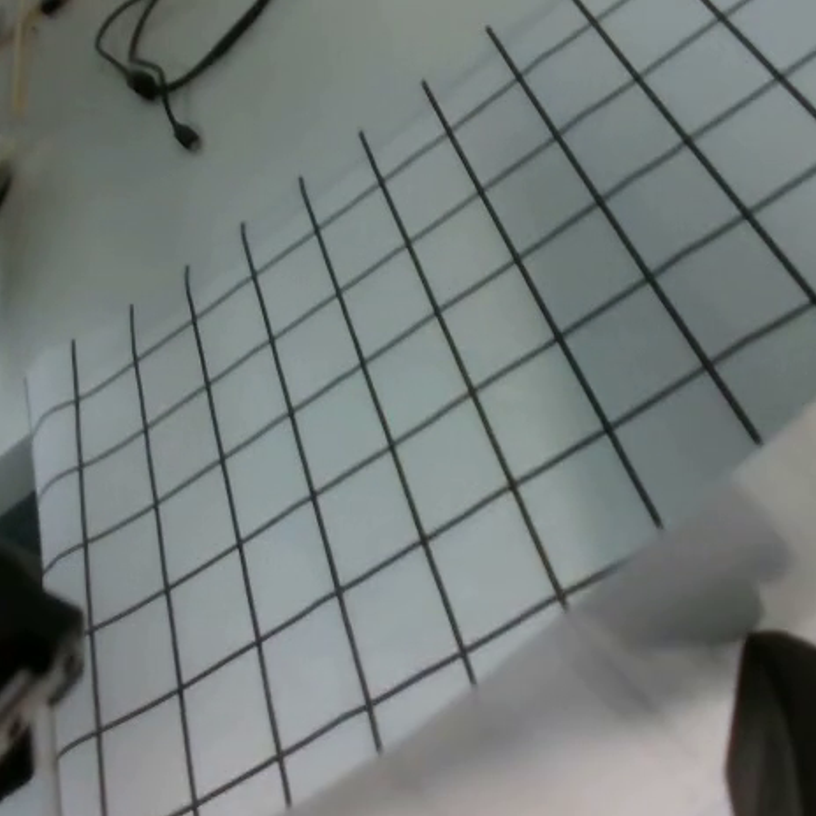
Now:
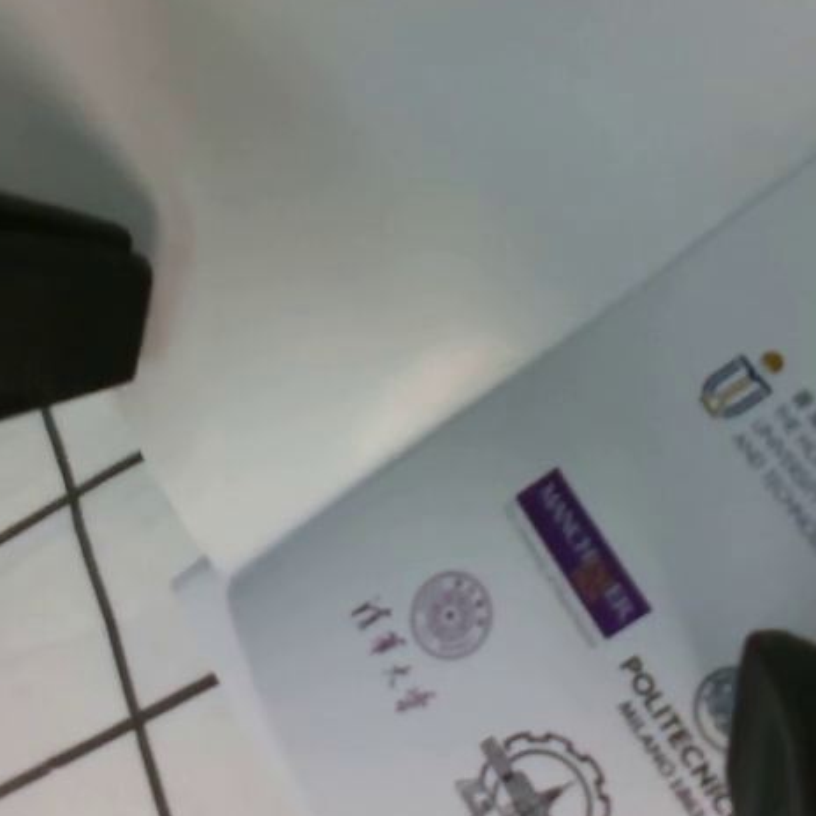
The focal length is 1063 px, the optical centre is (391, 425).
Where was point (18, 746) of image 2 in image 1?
out of view
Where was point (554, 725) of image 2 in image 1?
out of view
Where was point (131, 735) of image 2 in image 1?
out of view
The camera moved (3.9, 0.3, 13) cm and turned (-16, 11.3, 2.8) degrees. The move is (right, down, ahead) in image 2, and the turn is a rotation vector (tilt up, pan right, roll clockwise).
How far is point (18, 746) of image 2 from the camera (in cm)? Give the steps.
Same point in image 1: out of view, so can't triangulate
Depth by eye ≈ 21.3 cm
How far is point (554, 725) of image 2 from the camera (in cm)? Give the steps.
Same point in image 1: out of view, so can't triangulate
Depth by eye ≈ 15.0 cm
